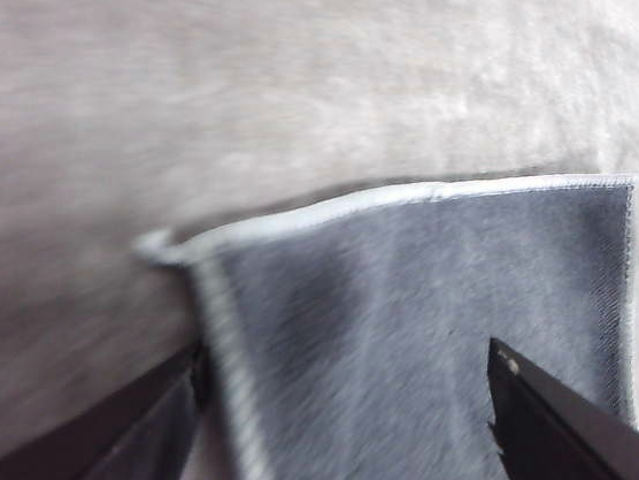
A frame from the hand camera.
Roughly how far is the spot at pixel (402, 112) from the spot at pixel (91, 74) in the actual scene? (in centimetres) Format: JSON
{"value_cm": 10.4}
Can you tell how far the spot at pixel (62, 457) is from the camera? (in centimetres) Format: JSON
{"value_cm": 7.8}
Give me the depth of the spot at pixel (91, 74). (in centimetres) Format: JSON
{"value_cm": 11.9}
Depth reading at the spot at pixel (402, 112)? (in centimetres) Format: JSON
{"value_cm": 18.4}
Checking: how far is the spot at pixel (106, 101) from my camera right now? (in centimetres) Format: JSON
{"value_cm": 12.0}
Tell me the distance from the viewpoint to the spot at pixel (340, 364). (in centimetres) Format: JSON
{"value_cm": 15.8}
Find the depth of the spot at pixel (363, 164). (in centimetres) Format: JSON
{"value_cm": 17.0}
